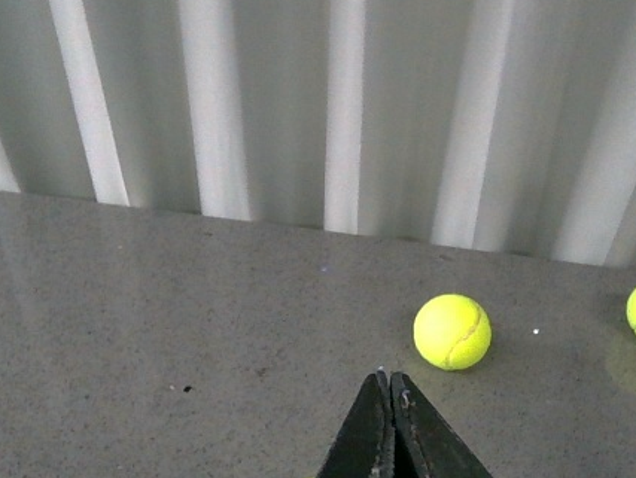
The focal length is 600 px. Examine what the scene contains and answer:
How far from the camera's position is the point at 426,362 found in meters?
0.536

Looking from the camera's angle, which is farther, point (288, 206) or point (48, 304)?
point (288, 206)

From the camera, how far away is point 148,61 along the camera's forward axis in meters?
0.676

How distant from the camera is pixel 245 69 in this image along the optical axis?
64.4 centimetres

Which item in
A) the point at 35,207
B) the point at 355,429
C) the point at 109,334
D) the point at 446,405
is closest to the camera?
the point at 355,429

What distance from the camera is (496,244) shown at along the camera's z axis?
69.9 cm

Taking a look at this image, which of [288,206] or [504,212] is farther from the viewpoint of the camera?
[288,206]

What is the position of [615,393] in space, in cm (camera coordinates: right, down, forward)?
(26.1, 13.6, 50.9)

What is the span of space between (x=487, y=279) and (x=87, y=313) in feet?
1.397

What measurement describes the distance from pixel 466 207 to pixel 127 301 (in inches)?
15.02

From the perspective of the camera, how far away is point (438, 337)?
0.499m

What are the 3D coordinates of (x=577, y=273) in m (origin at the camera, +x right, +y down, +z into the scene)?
(0.298, 0.040, 0.677)

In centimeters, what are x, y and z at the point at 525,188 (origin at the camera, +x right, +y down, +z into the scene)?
(22.9, -5.6, 65.8)

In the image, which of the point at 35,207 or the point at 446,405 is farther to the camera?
the point at 35,207

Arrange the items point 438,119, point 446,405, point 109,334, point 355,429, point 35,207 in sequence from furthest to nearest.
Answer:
1. point 35,207
2. point 438,119
3. point 109,334
4. point 446,405
5. point 355,429

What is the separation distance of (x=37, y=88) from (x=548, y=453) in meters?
0.677

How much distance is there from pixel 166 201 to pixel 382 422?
28.70 inches

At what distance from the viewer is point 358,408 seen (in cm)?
8.6

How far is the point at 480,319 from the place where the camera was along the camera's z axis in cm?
50.4

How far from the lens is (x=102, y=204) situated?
0.785 m

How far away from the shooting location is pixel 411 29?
1.953ft

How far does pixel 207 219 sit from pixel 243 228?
51 mm

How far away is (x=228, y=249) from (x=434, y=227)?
244 millimetres
